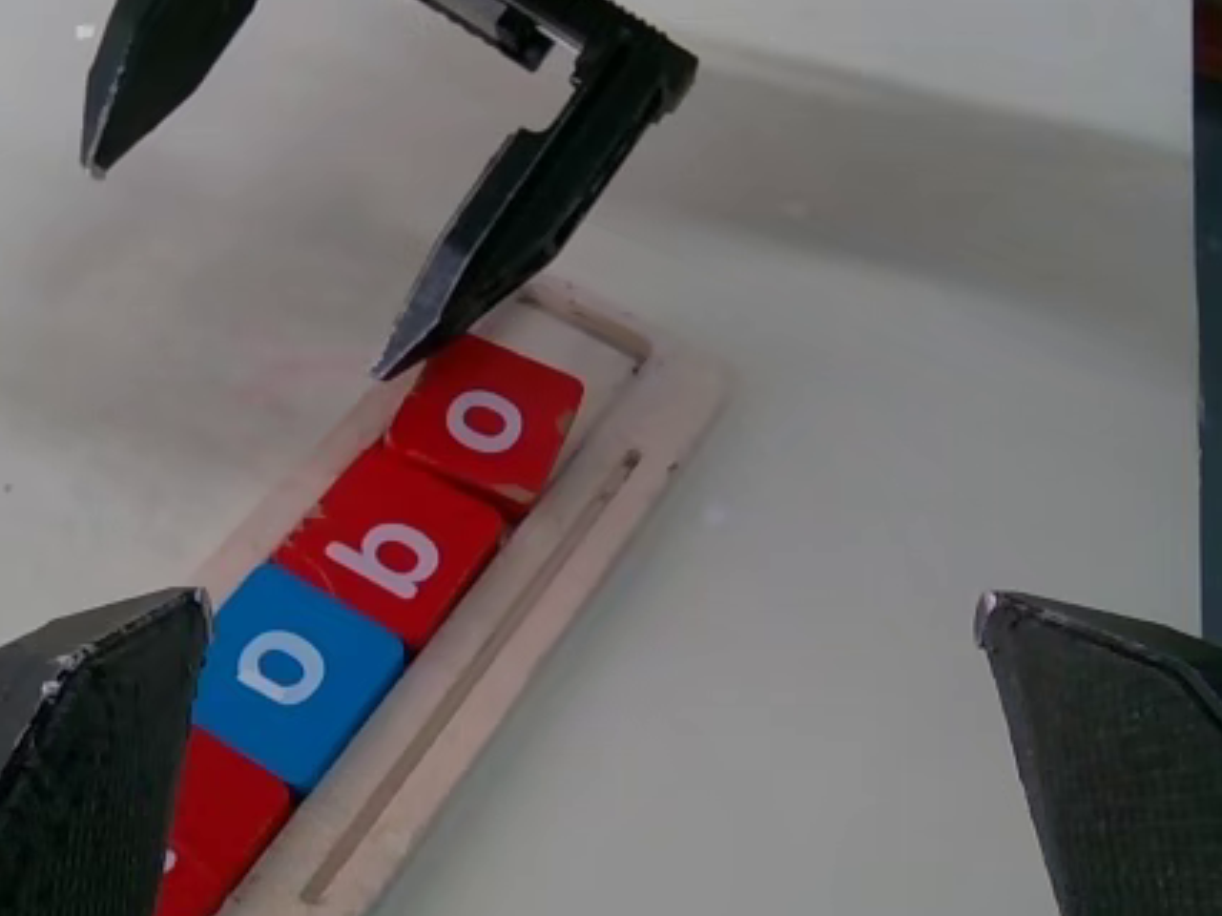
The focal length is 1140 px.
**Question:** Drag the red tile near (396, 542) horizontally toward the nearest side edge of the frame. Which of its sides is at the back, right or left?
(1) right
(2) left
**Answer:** 1

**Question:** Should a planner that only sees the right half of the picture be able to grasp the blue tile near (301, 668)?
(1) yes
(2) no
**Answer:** 2

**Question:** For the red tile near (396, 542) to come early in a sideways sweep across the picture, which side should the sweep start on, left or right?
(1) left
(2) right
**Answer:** 1

